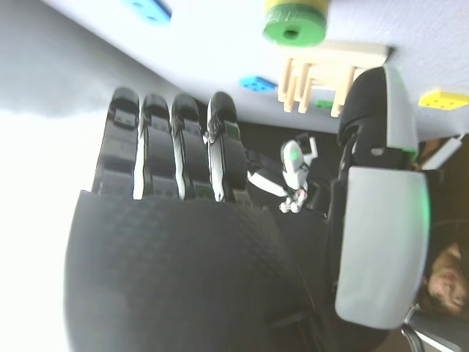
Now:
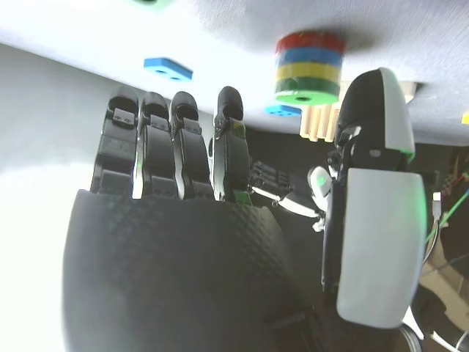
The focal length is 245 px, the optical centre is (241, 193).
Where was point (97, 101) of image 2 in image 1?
[59, 46]
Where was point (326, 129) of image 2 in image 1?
[302, 92]
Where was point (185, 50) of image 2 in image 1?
out of view
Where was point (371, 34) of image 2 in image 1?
out of view
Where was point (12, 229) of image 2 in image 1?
out of view
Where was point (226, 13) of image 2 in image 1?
out of view
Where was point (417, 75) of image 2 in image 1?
[391, 33]
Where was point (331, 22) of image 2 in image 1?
out of view
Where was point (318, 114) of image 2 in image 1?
[296, 76]
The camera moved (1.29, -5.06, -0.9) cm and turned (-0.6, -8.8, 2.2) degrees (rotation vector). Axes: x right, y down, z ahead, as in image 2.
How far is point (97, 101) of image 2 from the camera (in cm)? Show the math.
In image 1: (59, 46)
Lens distortion: too large to triangulate
Depth by eye ≈ 32.9 cm
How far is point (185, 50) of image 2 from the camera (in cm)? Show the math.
In image 1: out of view, so can't triangulate
Depth by eye ≈ 19.9 cm
